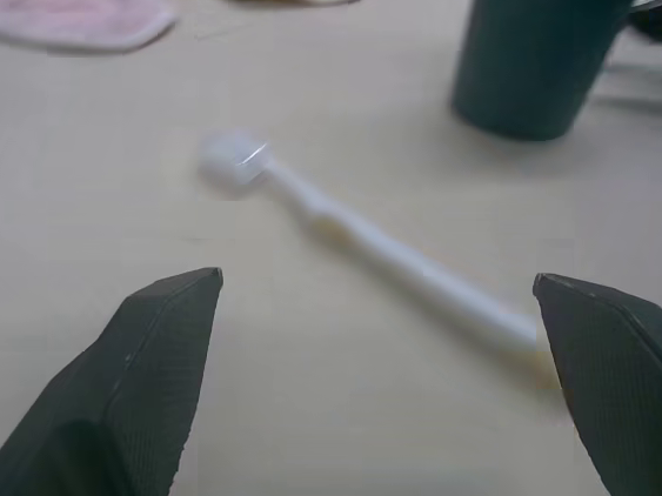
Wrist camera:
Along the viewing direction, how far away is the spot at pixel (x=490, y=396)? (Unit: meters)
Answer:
About 0.122 meters.
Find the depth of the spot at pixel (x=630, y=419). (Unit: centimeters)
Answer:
About 6.6 centimeters.
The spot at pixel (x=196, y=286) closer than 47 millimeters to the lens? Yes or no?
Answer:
No.
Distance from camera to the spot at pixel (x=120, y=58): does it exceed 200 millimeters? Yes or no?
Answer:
Yes.
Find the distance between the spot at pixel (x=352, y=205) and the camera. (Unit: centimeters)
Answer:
About 18.2 centimeters.
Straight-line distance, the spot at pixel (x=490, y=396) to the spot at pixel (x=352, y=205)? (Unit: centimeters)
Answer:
About 8.9 centimeters.
